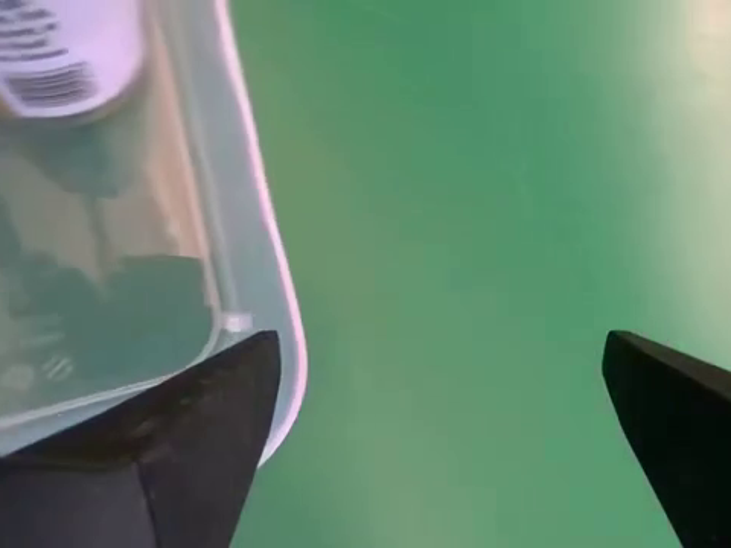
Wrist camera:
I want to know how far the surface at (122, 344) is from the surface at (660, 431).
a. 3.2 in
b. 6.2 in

b. 6.2 in

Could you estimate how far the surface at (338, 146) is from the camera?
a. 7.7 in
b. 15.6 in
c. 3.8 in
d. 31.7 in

a. 7.7 in

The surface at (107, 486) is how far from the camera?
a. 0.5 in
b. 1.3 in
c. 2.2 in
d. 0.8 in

c. 2.2 in

